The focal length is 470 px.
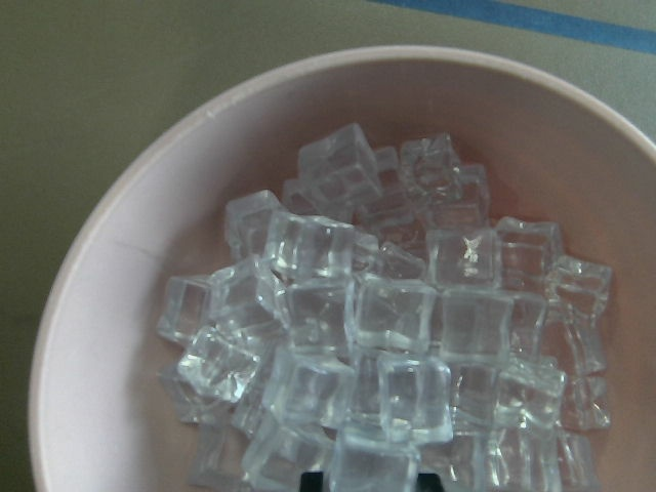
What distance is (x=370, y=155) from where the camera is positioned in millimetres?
172

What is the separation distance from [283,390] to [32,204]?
0.14 m

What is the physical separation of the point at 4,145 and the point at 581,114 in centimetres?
22.8

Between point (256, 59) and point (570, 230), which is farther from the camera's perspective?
point (256, 59)

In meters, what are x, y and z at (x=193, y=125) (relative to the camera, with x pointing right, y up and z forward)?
(-0.034, 0.030, 0.119)

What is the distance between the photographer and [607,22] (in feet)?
0.73

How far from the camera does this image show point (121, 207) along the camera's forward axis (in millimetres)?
124

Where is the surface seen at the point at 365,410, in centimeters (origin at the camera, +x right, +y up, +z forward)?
(1.2, -5.6, 15.9)

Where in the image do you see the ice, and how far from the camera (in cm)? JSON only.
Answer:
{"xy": [379, 338], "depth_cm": 16.4}

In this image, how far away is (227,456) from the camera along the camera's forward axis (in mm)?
183

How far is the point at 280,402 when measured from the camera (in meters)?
0.16

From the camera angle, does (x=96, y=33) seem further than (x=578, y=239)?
Yes

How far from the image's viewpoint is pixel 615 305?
0.567ft

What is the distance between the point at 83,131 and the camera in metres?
0.21

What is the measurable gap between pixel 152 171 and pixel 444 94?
8.5 centimetres

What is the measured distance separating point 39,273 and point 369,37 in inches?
7.26

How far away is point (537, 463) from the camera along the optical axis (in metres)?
0.16

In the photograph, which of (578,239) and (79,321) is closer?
(79,321)
